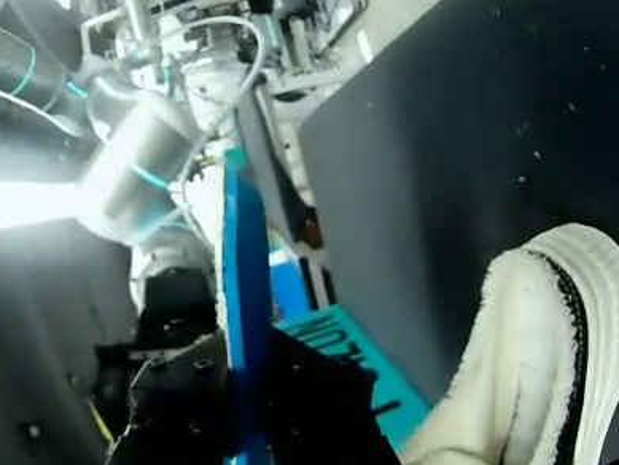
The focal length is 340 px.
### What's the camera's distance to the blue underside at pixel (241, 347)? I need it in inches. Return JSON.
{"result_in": 3.3}

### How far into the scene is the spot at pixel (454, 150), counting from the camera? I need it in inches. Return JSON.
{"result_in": 8.3}

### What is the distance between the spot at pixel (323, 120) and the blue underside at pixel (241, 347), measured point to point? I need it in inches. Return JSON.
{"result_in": 16.9}

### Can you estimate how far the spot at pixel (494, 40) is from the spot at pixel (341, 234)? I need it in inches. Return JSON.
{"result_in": 17.0}

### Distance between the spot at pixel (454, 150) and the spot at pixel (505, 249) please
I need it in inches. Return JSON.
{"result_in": 2.9}

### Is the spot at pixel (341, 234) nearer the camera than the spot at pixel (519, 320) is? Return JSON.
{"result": false}

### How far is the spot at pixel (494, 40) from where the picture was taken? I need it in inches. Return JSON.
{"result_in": 5.4}

